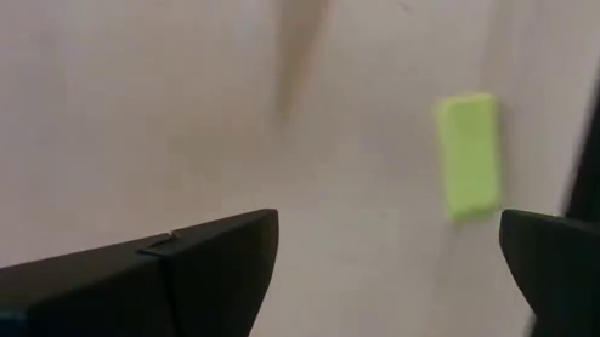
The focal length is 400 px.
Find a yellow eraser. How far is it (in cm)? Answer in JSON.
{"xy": [468, 118], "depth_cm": 16.3}
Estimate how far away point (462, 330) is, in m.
0.189
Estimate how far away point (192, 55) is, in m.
0.138
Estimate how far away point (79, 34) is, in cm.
12.9
